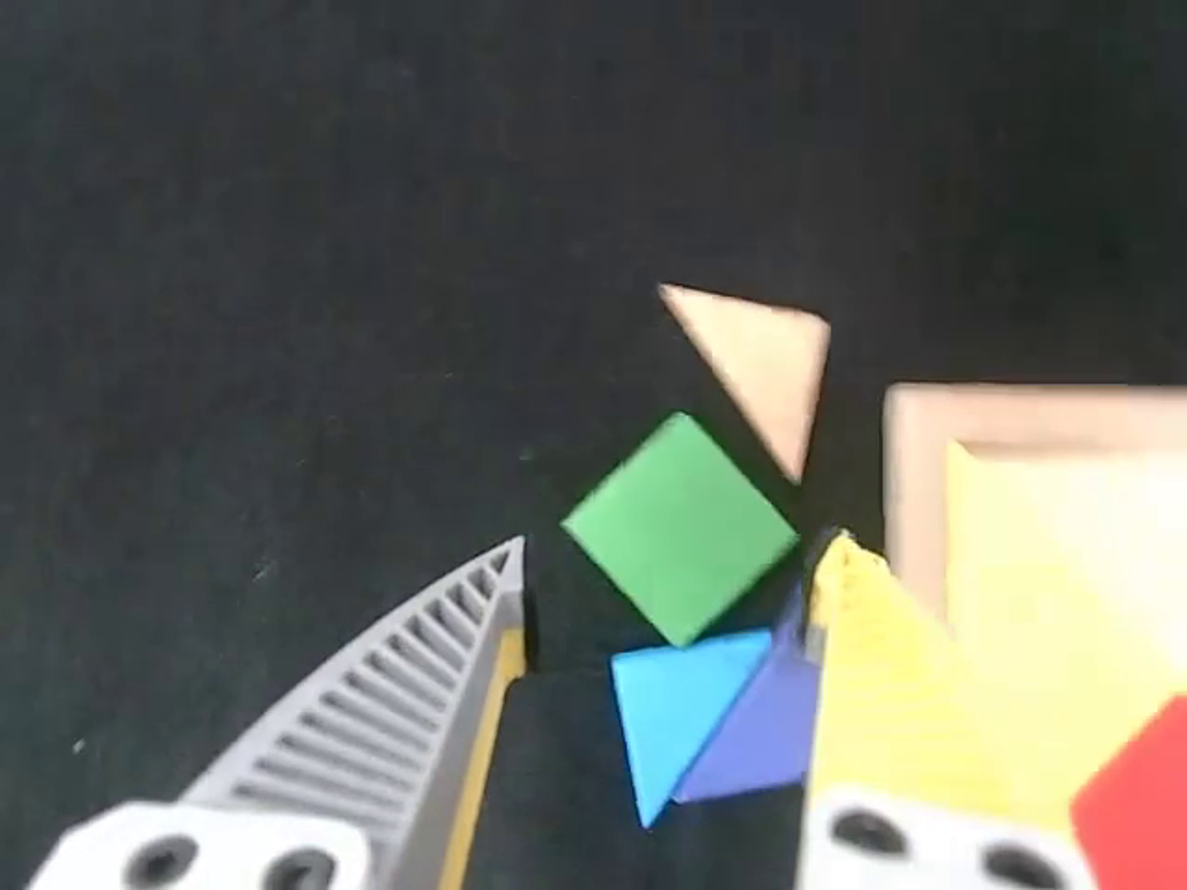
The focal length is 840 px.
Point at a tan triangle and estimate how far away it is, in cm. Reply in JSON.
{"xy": [761, 362], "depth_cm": 17.9}
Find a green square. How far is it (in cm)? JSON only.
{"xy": [681, 529], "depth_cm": 17.6}
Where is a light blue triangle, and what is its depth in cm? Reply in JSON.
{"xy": [672, 712], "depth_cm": 17.7}
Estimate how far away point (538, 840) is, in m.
0.178
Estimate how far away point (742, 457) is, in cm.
18.1
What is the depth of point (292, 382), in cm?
18.3
